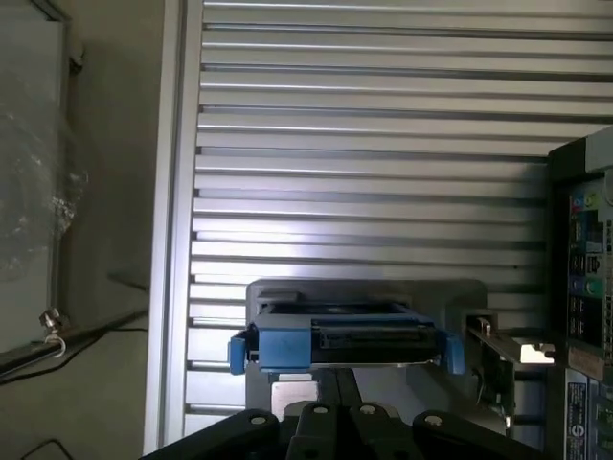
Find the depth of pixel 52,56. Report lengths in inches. About 44.9 in.
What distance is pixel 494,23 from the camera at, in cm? Pixel 494,23 sits about 34.9 cm away.
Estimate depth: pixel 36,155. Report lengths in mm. Roughly 1052 mm from the viewpoint.
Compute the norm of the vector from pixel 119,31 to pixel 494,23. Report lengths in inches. Estimated: 50.9 in.
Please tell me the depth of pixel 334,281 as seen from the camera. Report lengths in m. Roughly 0.342 m.
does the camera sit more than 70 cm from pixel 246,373 No
